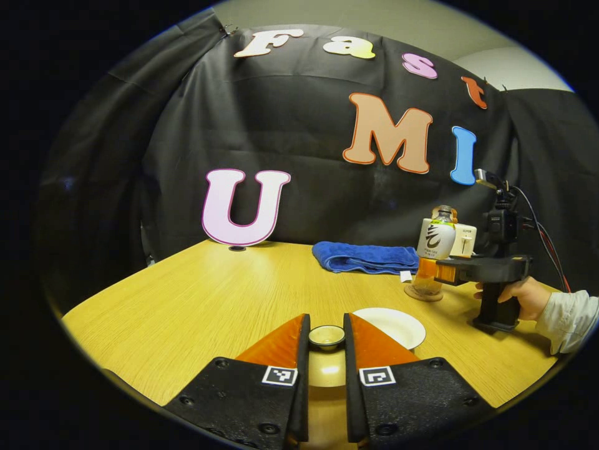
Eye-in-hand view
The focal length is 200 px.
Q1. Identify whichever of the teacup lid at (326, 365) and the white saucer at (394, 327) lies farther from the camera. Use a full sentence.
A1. Between the white saucer at (394, 327) and the teacup lid at (326, 365), the one that lies farther from the camera is the white saucer.

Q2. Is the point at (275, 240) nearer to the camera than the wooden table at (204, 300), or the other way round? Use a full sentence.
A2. Checking the wooden table at (204, 300) against the point at (275, 240), the one with less depth is the wooden table at (204, 300).

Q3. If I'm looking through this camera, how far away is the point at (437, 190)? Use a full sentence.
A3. The point at (437, 190) is at a depth of 64.4cm.

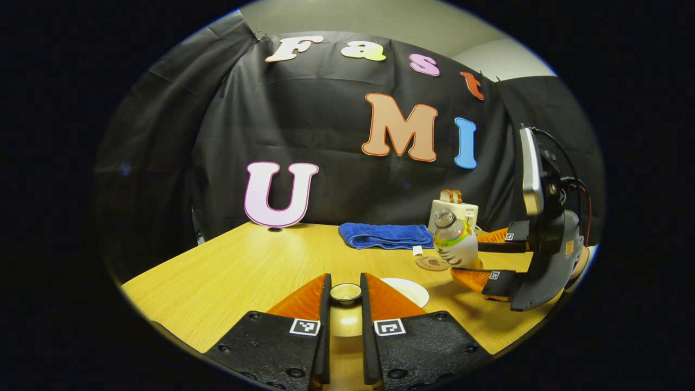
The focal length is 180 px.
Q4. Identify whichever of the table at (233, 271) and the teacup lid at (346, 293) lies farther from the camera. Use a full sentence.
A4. Between the teacup lid at (346, 293) and the table at (233, 271), the one that lies farther from the camera is the table.

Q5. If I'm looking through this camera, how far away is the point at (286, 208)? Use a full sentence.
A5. The point at (286, 208) is at a depth of 64.9cm.

